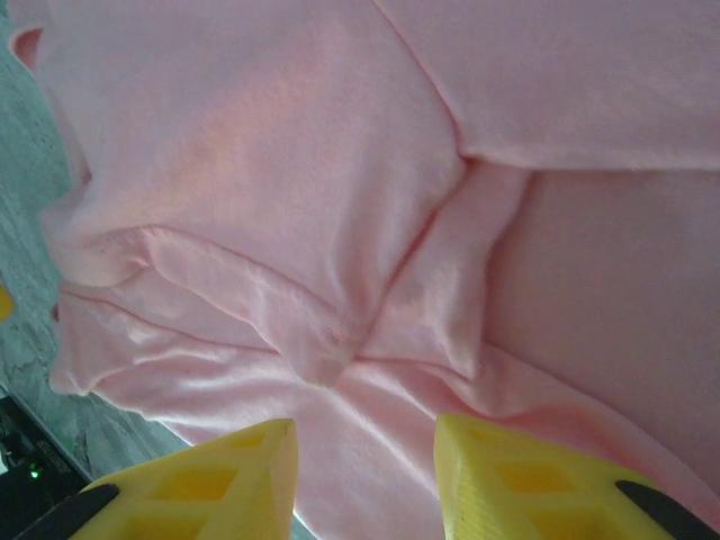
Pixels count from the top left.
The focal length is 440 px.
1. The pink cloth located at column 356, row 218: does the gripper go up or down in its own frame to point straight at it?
up
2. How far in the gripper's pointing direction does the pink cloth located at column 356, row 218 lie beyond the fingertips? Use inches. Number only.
1.9
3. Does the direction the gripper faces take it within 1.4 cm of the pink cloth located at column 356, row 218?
no
